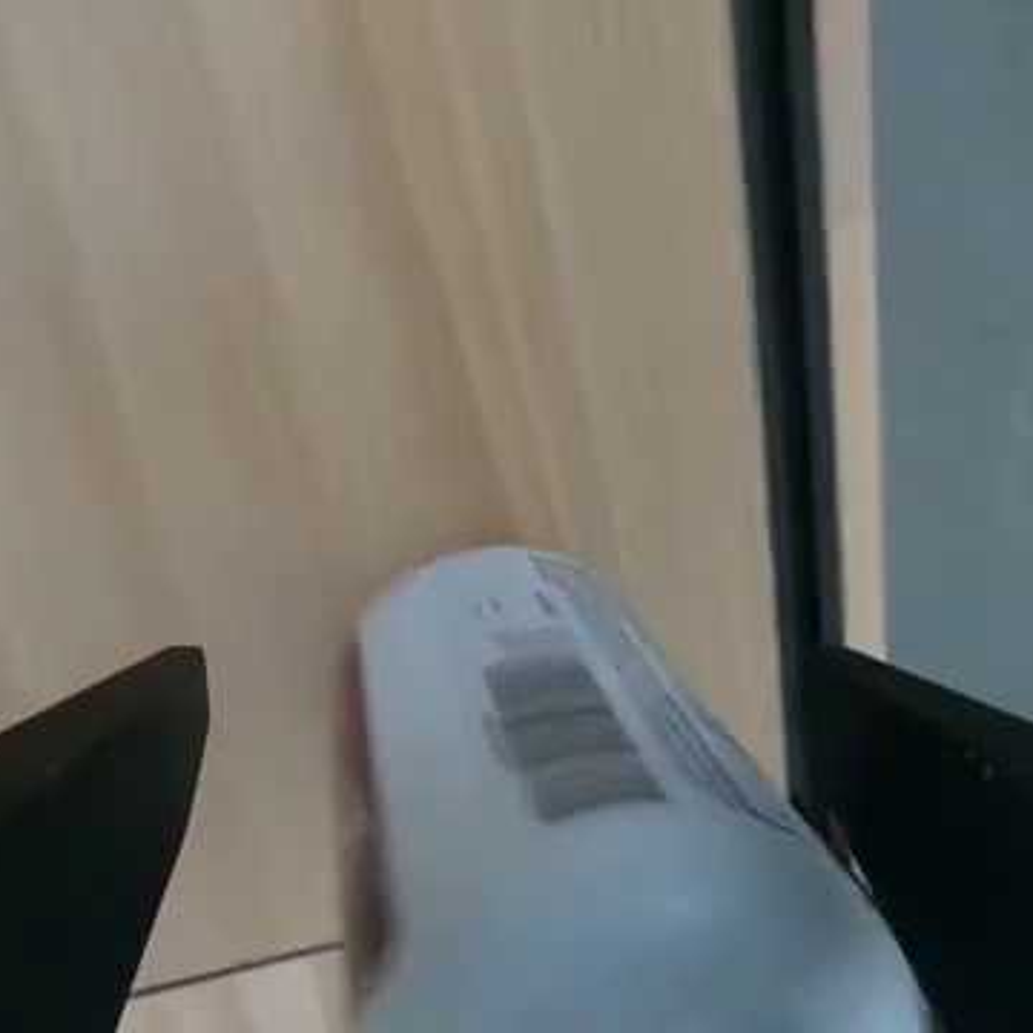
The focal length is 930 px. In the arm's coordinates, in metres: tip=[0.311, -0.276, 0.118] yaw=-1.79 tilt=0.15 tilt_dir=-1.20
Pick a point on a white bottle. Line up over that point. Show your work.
White bottle: pixel (598, 888)
Spot straight below the gripper: (437, 513)
Error right in the picture ≈ 0.004 m
Error up in the picture ≈ -0.015 m
Picture right, in the arm's axes = (cos(yaw), sin(yaw)) = (cos(-1.79), sin(-1.79)) = (-0.217, -0.976)
Picture up, in the arm's axes = (-sin(yaw), cos(yaw)) = (0.976, -0.217)
Move = error right × picture right + error up × picture up = 0.004 × (-0.217, -0.976) + (-0.015) × (0.976, -0.217) = (-0.016, -0.001) m
New position = tip + move = (0.311, -0.276) + (-0.016, -0.001) = (0.295, -0.277) m
Length of the move = √((-0.016)² + (-0.001)²) = 0.016 m
Lined up before the move (within 0.02 m)? 0.016 < 0.02, so yes
